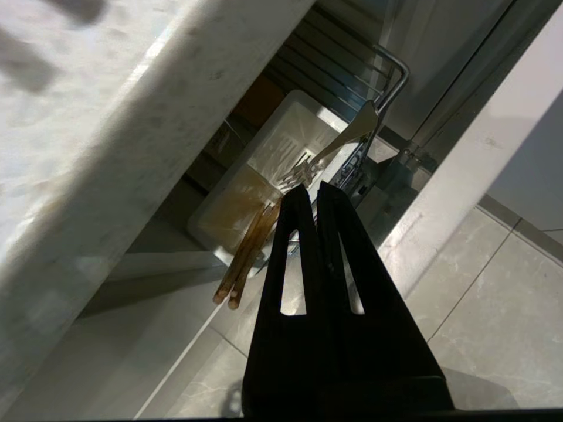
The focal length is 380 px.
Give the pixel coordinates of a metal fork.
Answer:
(318, 162)

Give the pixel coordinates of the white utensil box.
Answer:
[275, 147]

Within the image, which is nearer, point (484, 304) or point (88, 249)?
point (88, 249)

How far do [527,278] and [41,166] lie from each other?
0.949 meters

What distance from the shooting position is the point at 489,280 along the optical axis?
0.831m

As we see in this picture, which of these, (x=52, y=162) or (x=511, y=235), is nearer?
(x=52, y=162)

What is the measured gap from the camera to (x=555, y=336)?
803 mm

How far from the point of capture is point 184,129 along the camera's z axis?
0.419ft

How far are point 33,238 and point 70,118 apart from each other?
3.3 centimetres

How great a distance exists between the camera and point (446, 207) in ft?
0.503

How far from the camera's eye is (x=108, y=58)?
10.2cm

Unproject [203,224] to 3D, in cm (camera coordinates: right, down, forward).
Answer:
(-7.9, 1.4, 38.3)

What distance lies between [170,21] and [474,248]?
878 mm

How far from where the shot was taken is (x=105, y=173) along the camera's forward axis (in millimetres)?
108

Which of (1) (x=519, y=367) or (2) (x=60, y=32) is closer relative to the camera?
(2) (x=60, y=32)

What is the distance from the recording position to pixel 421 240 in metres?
0.151

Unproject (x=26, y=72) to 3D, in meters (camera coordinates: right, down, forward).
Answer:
(-0.069, -0.037, 0.103)

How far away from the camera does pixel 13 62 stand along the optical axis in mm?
104

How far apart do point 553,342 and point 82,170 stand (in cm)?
99.0
